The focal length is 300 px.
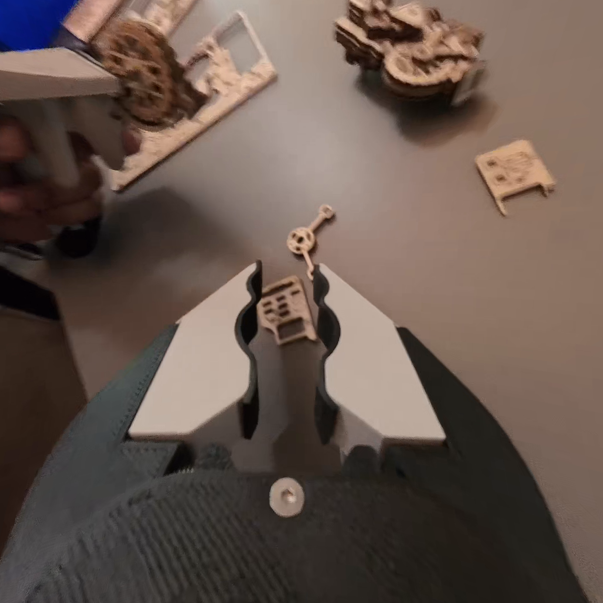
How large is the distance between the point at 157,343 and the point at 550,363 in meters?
0.143

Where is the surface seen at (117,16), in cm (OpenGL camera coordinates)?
(-21.8, 33.7, -33.0)

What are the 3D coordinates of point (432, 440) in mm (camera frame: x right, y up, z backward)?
(27, -29, -65)

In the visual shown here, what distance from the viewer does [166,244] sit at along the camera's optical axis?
212mm

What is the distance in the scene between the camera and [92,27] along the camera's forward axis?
332mm

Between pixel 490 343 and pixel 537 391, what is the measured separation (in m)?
0.023

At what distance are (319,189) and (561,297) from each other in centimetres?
12.7

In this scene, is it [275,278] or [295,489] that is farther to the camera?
[275,278]

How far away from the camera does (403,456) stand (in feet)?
0.204

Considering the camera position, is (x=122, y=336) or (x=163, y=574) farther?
(x=122, y=336)

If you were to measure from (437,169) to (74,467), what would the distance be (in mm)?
181

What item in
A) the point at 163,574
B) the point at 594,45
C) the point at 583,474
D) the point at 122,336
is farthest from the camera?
the point at 122,336

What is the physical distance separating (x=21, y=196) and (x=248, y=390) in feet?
0.671

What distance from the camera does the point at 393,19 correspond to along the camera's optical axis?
0.149m

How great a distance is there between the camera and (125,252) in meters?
0.227

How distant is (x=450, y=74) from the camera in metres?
0.144

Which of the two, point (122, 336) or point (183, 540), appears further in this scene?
point (122, 336)

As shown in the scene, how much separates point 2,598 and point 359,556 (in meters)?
0.052

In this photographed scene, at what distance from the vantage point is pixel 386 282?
0.151 m

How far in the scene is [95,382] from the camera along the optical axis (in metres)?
0.204

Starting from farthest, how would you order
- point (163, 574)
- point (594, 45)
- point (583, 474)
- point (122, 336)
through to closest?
point (122, 336) > point (594, 45) > point (583, 474) > point (163, 574)

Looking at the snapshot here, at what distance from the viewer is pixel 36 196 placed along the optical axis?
17.6 cm

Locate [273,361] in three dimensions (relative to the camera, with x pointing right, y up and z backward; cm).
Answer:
(-1.6, -3.2, -16.2)
